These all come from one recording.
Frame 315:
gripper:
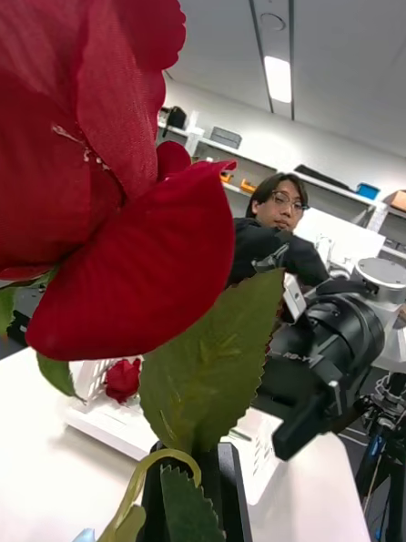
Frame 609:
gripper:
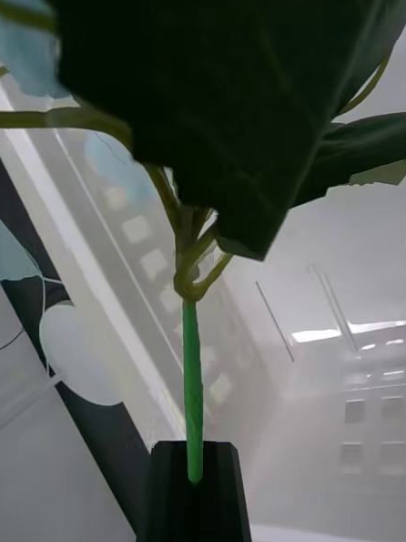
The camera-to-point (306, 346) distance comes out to 1 foot.
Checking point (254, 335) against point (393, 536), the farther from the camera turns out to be point (254, 335).
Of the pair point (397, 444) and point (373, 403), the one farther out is point (373, 403).
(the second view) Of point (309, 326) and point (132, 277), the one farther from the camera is point (309, 326).
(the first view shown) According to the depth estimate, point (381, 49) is 10 feet from the camera.
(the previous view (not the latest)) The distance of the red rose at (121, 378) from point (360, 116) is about 15 feet.
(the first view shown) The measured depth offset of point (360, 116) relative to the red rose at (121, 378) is 12 feet.
